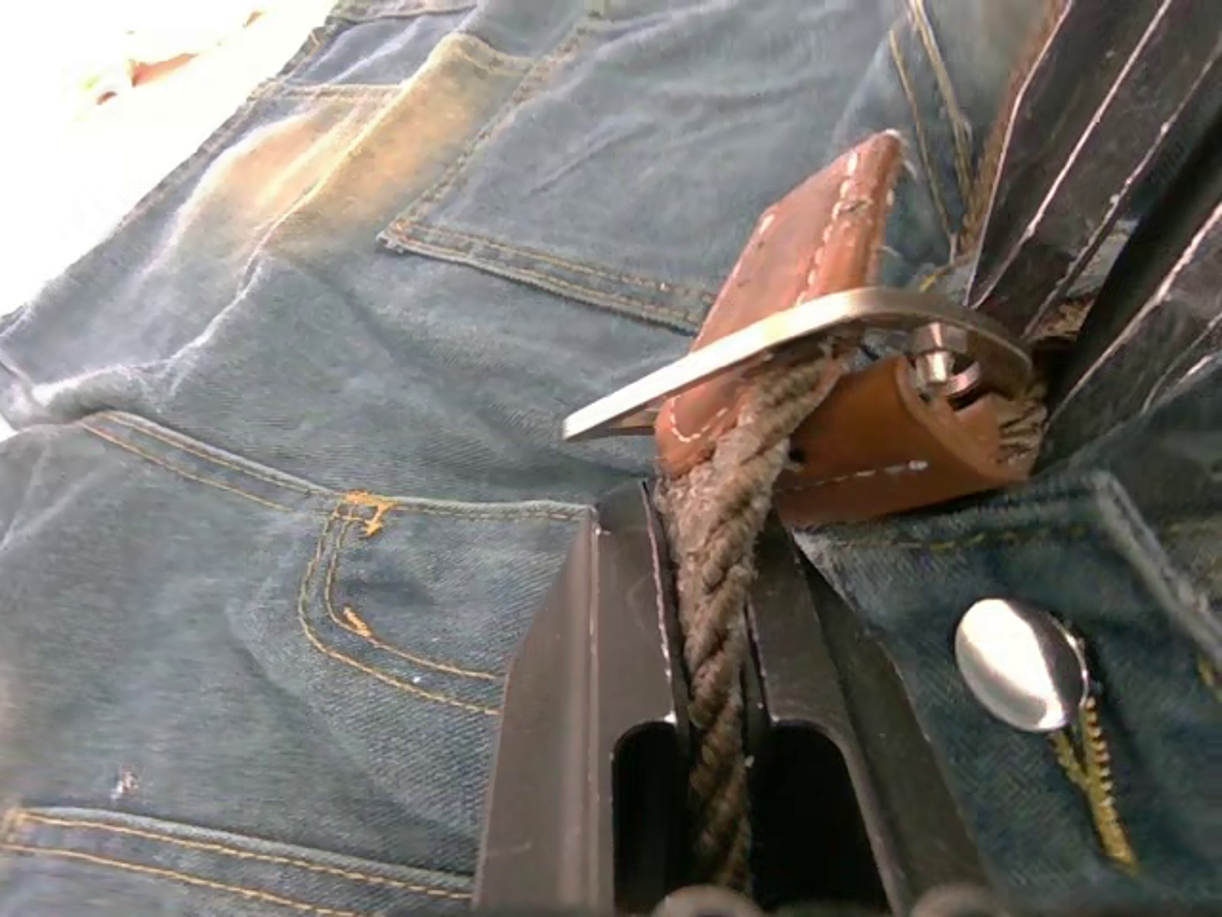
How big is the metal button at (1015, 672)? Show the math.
Physical size ≈ 1.4 cm
Endpoints: (989, 712), (1051, 618)
Size in pixels = sqrt((1051 - 989)^2 + (712 - 618)^2) = 113 px
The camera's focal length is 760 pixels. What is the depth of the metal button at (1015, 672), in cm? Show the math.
Distance from the camera = focal length * physical size / size in pixels = 760 * 1.4 / 113 = 9.4 cm
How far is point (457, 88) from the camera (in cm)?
28.5
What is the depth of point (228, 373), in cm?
22.2
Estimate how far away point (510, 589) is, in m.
0.14
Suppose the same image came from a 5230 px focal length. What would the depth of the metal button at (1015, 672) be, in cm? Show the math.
Distance from the camera = focal length * physical size / size in pixels = 5230 * 1.4 / 113 = 64.8 cm
